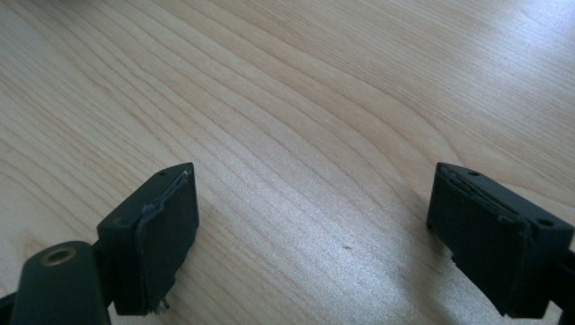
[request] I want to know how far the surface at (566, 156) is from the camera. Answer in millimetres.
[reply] 115
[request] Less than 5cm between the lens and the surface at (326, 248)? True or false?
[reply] False.
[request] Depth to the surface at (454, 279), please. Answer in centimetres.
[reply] 9.4
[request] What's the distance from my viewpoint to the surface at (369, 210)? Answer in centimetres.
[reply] 10.5
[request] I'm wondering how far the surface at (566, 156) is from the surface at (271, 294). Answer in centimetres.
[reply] 12.4
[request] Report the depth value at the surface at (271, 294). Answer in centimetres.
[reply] 9.2
